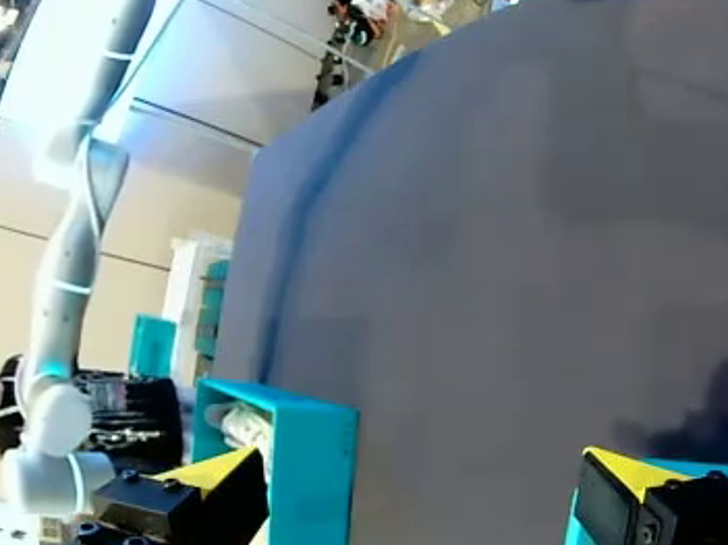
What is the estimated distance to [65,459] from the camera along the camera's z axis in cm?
50.9

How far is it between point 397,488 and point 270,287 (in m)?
0.558

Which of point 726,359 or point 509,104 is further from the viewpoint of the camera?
point 509,104

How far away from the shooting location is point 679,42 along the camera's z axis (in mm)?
352

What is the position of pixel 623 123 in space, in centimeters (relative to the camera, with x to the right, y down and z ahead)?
(27.9, -17.0, 40.1)

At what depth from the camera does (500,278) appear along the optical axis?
0.492 metres

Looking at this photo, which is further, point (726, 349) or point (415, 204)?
point (415, 204)

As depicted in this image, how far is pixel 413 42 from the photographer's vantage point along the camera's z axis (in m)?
2.192

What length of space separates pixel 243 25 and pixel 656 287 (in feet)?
9.040

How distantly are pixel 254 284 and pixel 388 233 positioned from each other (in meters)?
0.488

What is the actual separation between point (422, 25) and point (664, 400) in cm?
240.1

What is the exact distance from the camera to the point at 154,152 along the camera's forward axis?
6.943 feet

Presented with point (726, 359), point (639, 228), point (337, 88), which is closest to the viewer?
point (726, 359)

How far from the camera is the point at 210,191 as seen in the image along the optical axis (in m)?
2.349

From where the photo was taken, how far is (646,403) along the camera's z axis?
324 millimetres

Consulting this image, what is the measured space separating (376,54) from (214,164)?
1171mm

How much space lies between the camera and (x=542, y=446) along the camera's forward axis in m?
0.397

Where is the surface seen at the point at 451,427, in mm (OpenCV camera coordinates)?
(101, 186, 495)

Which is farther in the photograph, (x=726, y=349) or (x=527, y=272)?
(x=527, y=272)

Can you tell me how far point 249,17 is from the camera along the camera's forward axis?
7.824ft

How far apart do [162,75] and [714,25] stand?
2.461 m

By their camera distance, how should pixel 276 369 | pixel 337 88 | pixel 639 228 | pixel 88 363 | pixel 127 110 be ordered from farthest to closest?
pixel 337 88 → pixel 88 363 → pixel 127 110 → pixel 276 369 → pixel 639 228

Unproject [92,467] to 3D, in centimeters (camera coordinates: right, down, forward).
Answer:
(-45.2, 30.2, 56.0)
